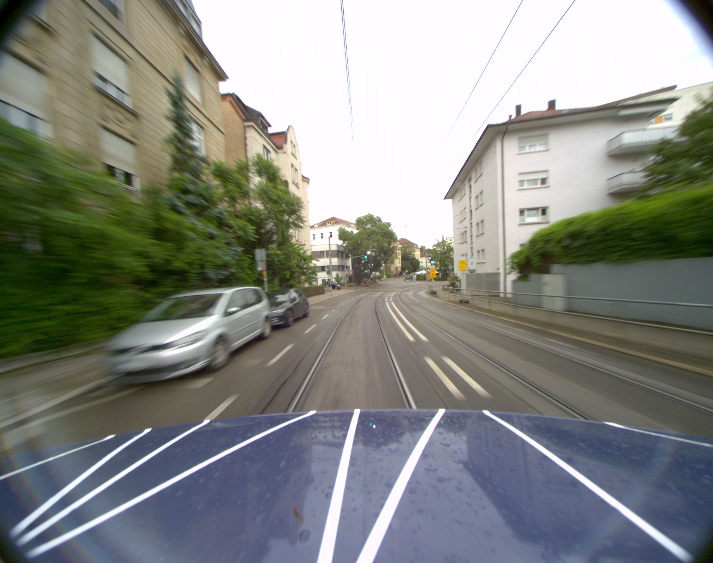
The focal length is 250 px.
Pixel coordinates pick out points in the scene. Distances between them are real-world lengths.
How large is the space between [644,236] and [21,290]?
49.8ft

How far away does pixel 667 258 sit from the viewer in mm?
6483

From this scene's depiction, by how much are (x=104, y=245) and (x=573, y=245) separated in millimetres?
14646

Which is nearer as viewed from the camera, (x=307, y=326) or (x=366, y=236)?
(x=307, y=326)

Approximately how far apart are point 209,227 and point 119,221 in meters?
6.24

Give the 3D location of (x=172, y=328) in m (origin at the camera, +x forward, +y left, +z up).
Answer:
(4.79, 3.55, -0.85)

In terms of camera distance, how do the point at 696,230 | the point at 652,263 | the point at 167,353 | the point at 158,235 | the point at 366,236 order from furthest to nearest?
the point at 366,236
the point at 158,235
the point at 652,263
the point at 696,230
the point at 167,353

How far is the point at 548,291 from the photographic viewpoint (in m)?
10.2

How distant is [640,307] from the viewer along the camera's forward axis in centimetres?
707

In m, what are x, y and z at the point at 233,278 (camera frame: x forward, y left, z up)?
(13.50, 6.70, 0.31)

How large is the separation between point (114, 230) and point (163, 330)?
4.52m

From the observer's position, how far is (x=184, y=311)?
6.19 metres

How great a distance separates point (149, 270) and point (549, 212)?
2546cm

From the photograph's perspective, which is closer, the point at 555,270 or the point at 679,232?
the point at 679,232

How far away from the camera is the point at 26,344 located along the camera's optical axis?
5.23 metres

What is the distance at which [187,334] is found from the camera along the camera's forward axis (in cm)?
449

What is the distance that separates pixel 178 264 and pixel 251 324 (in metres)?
4.63

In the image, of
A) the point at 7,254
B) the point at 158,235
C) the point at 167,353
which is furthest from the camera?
the point at 158,235

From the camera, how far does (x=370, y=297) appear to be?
25.8m

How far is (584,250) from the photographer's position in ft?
29.0

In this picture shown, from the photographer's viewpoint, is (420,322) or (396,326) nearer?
(396,326)

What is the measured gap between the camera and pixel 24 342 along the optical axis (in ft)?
17.7

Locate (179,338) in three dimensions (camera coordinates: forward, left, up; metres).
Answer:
(4.33, 3.09, -0.94)
